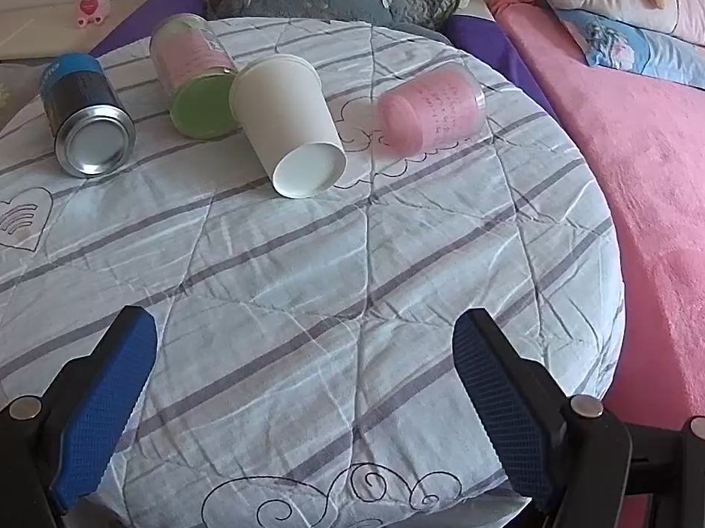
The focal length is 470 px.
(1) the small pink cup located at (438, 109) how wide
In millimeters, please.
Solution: 55
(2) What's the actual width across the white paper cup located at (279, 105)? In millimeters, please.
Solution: 58
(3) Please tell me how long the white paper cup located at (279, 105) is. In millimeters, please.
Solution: 108
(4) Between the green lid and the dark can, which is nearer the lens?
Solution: dark can
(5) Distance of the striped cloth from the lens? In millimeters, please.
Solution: 205
